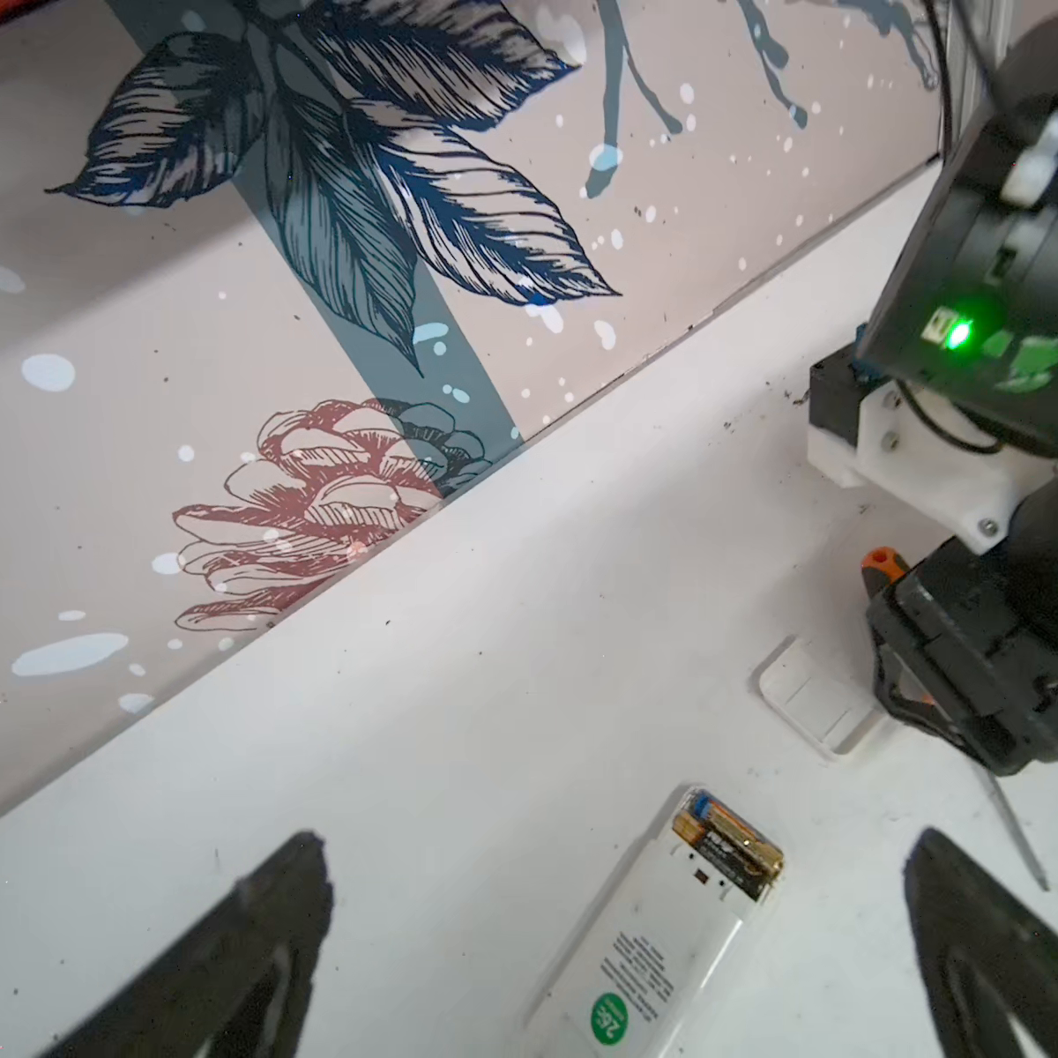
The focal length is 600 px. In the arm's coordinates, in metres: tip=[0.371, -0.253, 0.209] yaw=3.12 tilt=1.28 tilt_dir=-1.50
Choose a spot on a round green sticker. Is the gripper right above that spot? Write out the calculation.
Round green sticker: at (610, 1016)
Where the gripper would land: (756, 1041)
Error right in the image ≈ -0.052 m
Error up in the image ≈ 0.008 m
Image right, in the arm's axes = (cos(yaw), sin(yaw)) = (cos(3.12), sin(3.12)) = (-1.000, 0.022)
Image up, in the arm's axes = (-sin(yaw), cos(yaw)) = (-0.022, -1.000)
Move = error right × image right + error up × image up = -0.052 × (-1.000, 0.022) + 0.008 × (-0.022, -1.000) = (0.052, -0.009) m
New position = tip + move = (0.371, -0.253) + (0.052, -0.009) = (0.423, -0.262) m
Distance to move = √(0.052² + (-0.009)²) = 0.053 m
Lined up (within 0.02 m)? 0.053 ≥ 0.02, so no
